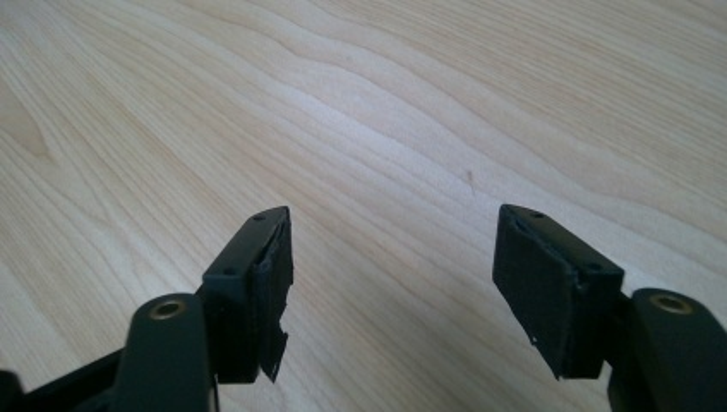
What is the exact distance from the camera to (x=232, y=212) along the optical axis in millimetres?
145

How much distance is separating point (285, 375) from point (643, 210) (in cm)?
13.2

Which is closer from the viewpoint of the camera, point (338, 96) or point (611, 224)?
point (611, 224)

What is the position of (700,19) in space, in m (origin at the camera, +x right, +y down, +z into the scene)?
(0.136, -0.075, 0.150)

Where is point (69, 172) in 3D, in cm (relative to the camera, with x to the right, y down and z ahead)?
(-12.8, -1.4, 16.1)

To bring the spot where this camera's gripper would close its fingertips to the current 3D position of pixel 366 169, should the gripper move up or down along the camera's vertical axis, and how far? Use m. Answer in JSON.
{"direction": "up", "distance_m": 0.021}

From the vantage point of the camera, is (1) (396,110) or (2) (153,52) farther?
(2) (153,52)

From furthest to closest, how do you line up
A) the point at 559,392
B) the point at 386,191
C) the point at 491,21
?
1. the point at 491,21
2. the point at 386,191
3. the point at 559,392

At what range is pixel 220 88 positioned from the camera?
16.8 centimetres

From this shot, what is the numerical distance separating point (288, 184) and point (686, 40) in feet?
0.551

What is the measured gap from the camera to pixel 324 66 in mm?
165

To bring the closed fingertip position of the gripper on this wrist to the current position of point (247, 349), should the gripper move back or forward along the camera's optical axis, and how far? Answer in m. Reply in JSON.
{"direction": "back", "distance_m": 0.044}

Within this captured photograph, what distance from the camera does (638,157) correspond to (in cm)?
13.3

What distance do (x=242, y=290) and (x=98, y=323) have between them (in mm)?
105

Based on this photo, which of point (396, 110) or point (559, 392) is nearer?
point (559, 392)

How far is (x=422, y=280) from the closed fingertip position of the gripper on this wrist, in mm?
26

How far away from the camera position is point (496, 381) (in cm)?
11.3

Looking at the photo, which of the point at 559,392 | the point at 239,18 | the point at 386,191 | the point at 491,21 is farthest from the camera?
the point at 239,18

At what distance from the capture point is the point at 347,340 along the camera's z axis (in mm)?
123

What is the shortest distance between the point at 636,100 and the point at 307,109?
5.08 inches

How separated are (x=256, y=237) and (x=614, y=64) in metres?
0.154

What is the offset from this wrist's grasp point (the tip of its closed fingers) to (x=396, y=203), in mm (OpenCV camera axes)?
(4, -7, 25)

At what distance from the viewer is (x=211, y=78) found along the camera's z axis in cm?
17.1

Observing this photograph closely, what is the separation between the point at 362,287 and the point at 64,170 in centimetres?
14.1

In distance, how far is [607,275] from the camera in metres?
0.064

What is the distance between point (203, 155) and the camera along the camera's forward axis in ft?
0.511

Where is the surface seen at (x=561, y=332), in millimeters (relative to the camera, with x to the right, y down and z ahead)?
(37, 24, 70)
